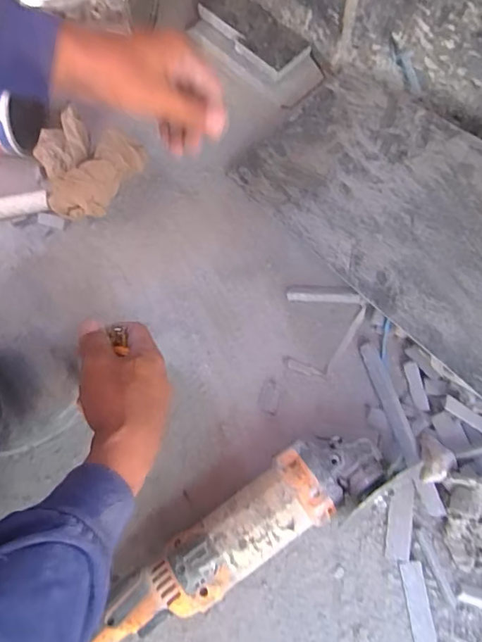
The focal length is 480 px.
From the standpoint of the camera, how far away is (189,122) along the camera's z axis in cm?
43.1

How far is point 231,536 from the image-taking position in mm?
432

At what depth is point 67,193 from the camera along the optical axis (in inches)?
21.47

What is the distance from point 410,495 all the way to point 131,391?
1.064 feet

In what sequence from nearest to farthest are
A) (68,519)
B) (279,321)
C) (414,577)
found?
1. (68,519)
2. (414,577)
3. (279,321)

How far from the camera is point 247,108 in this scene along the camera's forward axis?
66.7 cm

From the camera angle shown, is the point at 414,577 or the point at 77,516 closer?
the point at 77,516

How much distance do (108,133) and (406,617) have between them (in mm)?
619

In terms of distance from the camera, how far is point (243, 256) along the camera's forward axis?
596 millimetres

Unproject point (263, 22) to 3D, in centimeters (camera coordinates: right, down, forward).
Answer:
(3.2, -42.1, 67.2)

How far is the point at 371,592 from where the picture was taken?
0.477 metres

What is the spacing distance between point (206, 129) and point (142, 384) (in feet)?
0.786

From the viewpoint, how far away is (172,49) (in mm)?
396

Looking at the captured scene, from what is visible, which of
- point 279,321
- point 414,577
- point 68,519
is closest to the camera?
point 68,519

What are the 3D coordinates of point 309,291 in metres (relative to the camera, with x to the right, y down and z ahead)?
(0.083, -0.035, 0.576)

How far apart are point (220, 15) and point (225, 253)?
35.7 cm

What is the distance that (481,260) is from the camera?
47.2cm

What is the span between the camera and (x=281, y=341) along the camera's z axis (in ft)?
1.828

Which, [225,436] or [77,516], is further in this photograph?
[225,436]

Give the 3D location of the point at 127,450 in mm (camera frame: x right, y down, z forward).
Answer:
(-79, 90, 330)

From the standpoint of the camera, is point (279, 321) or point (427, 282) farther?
point (279, 321)

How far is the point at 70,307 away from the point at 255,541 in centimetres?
33.9

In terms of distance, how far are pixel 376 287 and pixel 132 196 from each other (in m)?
0.338
